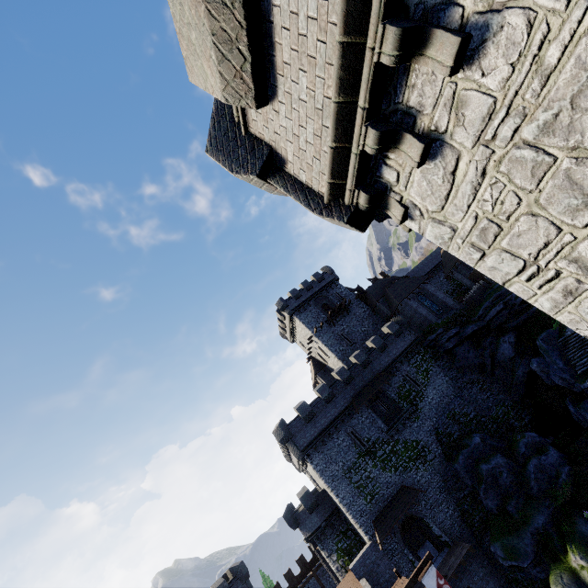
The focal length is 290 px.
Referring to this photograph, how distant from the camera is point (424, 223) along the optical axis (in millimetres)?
4402

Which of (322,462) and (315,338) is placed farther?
(315,338)

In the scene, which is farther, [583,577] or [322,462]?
[322,462]

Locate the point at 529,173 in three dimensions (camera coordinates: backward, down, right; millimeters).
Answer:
(-3014, -1238, 2416)

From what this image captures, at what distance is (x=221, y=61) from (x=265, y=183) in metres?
2.09

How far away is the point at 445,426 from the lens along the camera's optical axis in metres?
30.8

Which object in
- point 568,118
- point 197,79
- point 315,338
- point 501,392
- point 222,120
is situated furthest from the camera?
point 315,338

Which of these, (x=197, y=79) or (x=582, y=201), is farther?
(x=197, y=79)

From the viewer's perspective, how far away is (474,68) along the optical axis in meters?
2.88

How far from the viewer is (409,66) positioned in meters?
3.32

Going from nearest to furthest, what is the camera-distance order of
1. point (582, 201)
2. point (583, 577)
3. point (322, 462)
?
point (582, 201) → point (583, 577) → point (322, 462)

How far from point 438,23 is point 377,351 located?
116 feet

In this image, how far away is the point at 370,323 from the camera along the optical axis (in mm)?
44531

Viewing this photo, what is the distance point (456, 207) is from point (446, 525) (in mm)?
33688

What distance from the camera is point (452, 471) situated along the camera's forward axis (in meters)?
28.3

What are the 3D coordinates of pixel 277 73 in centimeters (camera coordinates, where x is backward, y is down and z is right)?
(-441, -331, -24)

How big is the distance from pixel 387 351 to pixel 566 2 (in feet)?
118

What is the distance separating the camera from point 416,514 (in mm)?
26953

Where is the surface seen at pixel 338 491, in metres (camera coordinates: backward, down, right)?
(-28.17, 18.88, 4.27)

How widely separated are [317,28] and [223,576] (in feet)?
175

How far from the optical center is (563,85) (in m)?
2.49

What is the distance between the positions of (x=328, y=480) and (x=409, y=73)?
32779 mm

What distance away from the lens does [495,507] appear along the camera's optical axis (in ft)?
81.7
